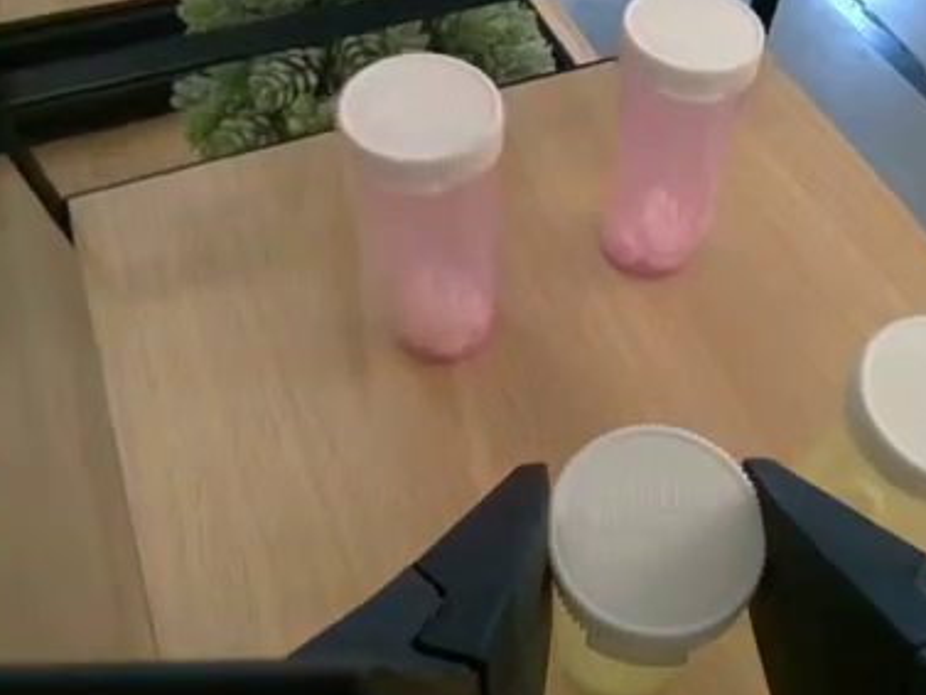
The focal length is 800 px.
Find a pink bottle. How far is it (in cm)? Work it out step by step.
Pixel: (693, 30)
Edges: (620, 125), (730, 137)
Size in the image = sqrt((730 - 620)^2 + (137 - 125)^2) = 111 px
Actual size ≈ 2.2 cm
Distance = focal length * actual size / size in the image = 800 * 2.2 / 111 = 15.9 cm
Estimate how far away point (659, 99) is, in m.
0.147
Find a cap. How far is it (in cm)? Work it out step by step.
Pixel: (654, 516)
Edges: (657, 426), (657, 664)
Size in the image = 664 - 426 = 238 px
Actual size ≈ 2.8 cm
Distance = focal length * actual size / size in the image = 800 * 2.8 / 238 = 9.4 cm
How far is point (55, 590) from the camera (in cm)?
28.1
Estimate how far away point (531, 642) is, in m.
0.083
